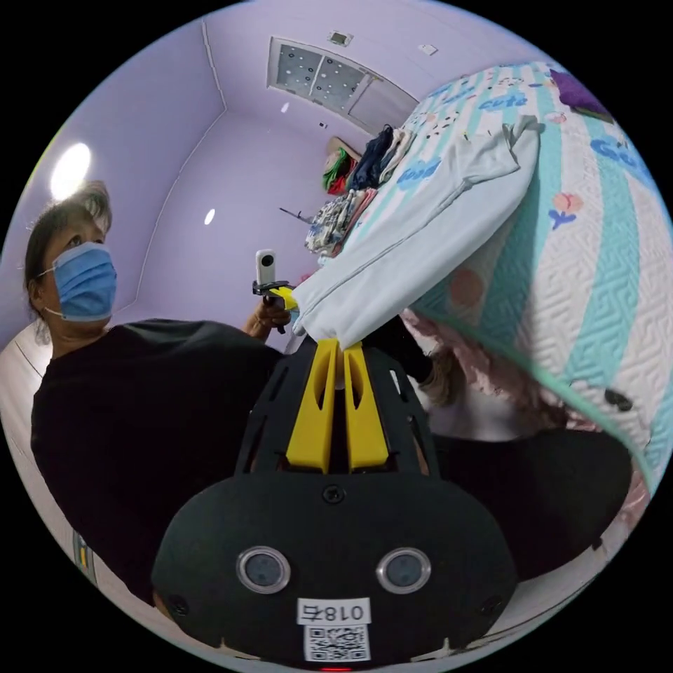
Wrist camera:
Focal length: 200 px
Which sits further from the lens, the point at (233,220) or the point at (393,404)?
The point at (233,220).
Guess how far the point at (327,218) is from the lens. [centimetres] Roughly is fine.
78cm.
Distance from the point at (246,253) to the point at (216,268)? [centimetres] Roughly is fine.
52cm.
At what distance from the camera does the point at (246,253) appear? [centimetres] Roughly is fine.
257cm.
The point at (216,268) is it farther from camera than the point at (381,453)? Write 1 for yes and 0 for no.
1
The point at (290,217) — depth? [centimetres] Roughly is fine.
250cm.
